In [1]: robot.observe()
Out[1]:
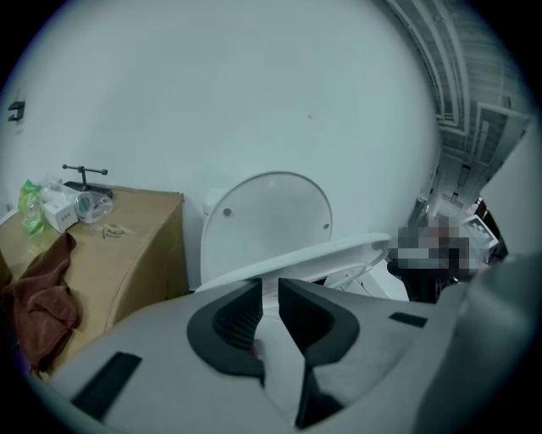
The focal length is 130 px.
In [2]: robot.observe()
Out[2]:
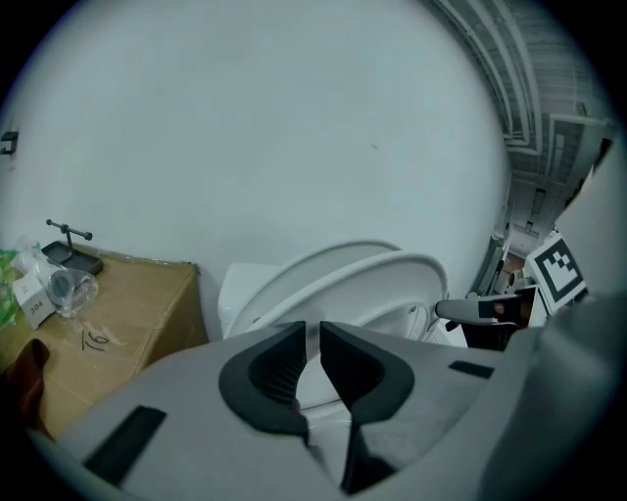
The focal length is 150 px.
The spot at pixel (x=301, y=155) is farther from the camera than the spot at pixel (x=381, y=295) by 16.8 centimeters.
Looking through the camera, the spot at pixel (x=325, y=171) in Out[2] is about 32.5 centimeters away.
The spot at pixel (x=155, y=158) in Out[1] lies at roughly 30.9 centimeters from the camera.
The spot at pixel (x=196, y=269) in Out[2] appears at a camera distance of 30.4 centimeters.
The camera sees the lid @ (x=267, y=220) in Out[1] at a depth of 28.4 centimeters.
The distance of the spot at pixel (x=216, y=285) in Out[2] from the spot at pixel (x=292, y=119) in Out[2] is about 43.4 centimeters.
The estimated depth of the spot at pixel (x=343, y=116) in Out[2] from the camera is 28.4 centimeters.
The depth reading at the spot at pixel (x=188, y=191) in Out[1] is 40.2 centimeters.
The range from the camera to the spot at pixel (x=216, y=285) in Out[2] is 33.8 centimeters.
